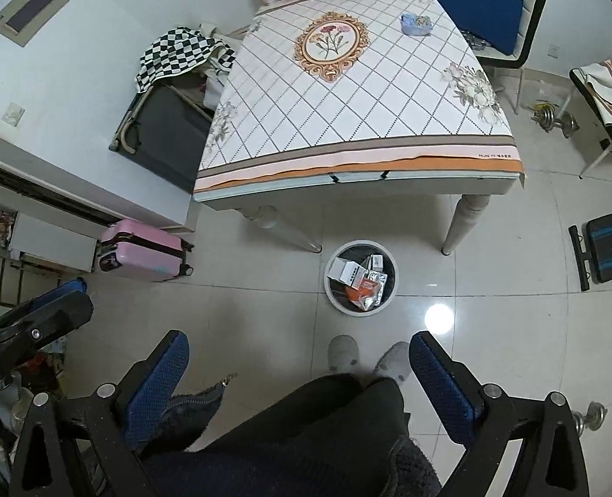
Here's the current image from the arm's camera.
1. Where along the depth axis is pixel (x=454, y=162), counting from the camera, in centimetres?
38.3
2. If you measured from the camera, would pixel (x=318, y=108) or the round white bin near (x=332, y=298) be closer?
pixel (x=318, y=108)
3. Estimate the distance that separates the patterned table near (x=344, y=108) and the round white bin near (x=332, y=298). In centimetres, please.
57.9
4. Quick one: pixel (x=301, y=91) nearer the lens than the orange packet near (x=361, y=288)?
yes
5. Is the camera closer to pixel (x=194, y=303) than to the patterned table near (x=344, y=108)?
no
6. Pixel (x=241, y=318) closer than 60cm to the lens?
no
